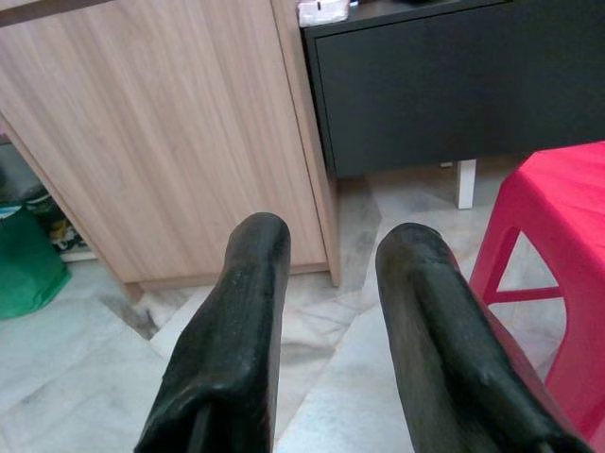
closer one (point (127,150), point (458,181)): Point (127,150)
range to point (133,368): 0.835 m
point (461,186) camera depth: 1.015 m
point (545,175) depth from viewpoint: 0.430 m
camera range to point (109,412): 0.762 m
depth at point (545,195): 0.404 m
